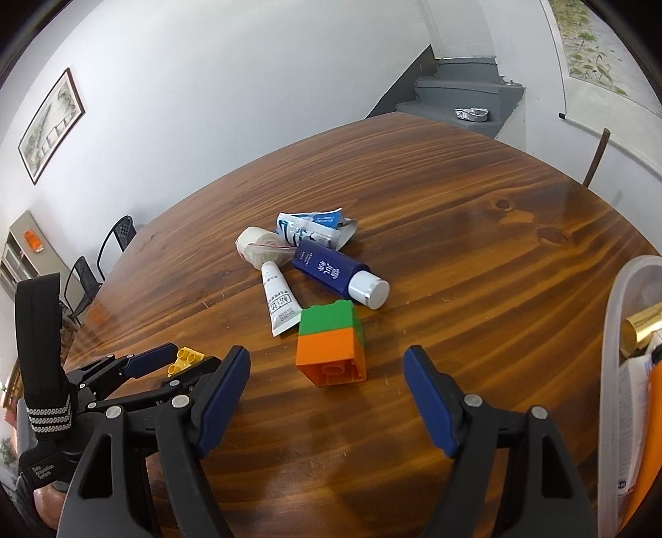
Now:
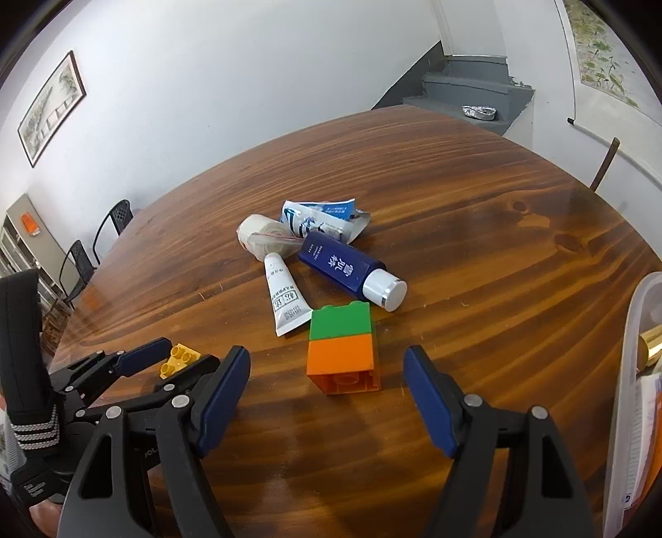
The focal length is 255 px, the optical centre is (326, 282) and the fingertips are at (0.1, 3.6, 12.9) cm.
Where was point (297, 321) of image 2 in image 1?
[291, 321]
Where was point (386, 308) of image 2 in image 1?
[370, 306]
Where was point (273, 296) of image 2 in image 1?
[269, 300]
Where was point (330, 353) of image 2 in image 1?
[317, 346]
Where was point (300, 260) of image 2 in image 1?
[294, 267]
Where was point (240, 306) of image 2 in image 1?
[239, 311]
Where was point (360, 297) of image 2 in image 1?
[346, 297]
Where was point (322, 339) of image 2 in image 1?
[310, 334]
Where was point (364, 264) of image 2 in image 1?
[349, 267]
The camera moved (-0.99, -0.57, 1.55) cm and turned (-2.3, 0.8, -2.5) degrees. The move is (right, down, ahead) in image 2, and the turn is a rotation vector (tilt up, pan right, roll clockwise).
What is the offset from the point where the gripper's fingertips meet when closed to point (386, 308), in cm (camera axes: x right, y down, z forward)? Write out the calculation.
Match in image 1: (370, 306)
Lens distortion: small
Without the rotation = (370, 306) rotated by (2.3, -0.8, 2.5) degrees = (365, 297)
Disparity in x = 365 − 386 = -21 px
Pixels from centre = 365 − 326 = 39 px
Depth = (focal length × move right − pixels from centre × move ahead) / disparity = (255 × (-0.99) − 39 × 1.55) / (-21) = (-252.45 − 60.45) / (-21) = -312.9 / (-21) = 14.9 cm
Right of the camera = (x − centre x) × depth / focal length = (386 − 326) × 14.9 / 255 = 3.5 cm
Down from the camera = (y − centre y) × depth / focal length = (308 − 282) × 14.9 / 255 = 1.5 cm
From the fingertips = (right, down, depth) − fingertips = (3.5, 1.5, 14.9) − (0.1, 3.6, 12.9) = (3.4, -2.1, 2.0) cm
Between the fingers? no
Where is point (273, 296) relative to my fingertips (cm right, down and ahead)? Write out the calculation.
Match in image 1: (269, 300)
Lens distortion: small
Without the rotation = (269, 300) rotated by (2.3, -0.8, 2.5) degrees = (265, 287)
Disparity in y = 287 − 296 = -9 px, too small to triangulate
Estimated depth ≈ 18.1 cm
Right of the camera = (x − centre x) × depth / focal length = (273 − 326) × 18.1 / 255 = -3.8 cm
Down from the camera = (y − centre y) × depth / focal length = (296 − 282) × 18.1 / 255 = 1.0 cm
From the fingertips = (right, down, depth) − fingertips = (-3.8, 1.0, 18.1) − (0.1, 3.6, 12.9) = (-3.9, -2.6, 5.2) cm
Between the fingers? no
